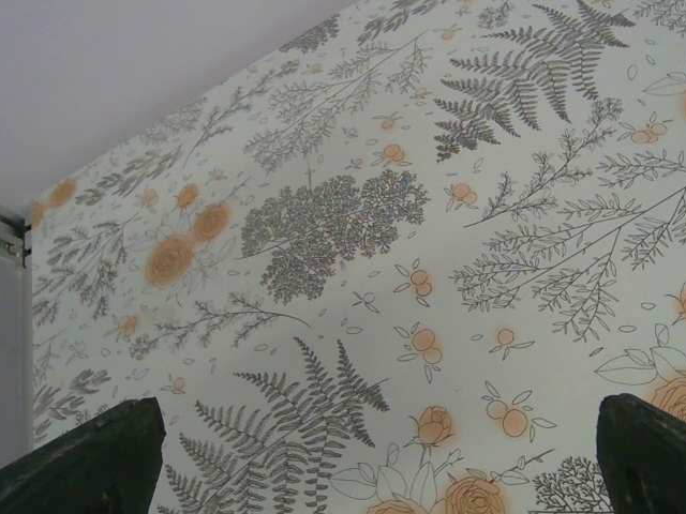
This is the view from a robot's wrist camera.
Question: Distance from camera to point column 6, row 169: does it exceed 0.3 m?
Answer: Yep.

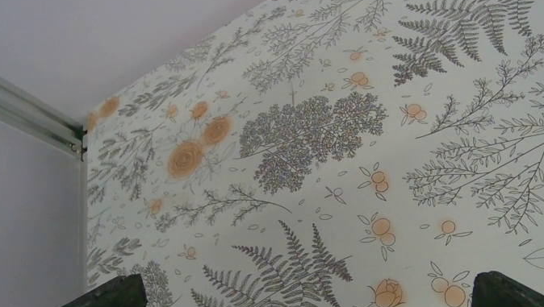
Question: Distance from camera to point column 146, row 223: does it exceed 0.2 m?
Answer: Yep.

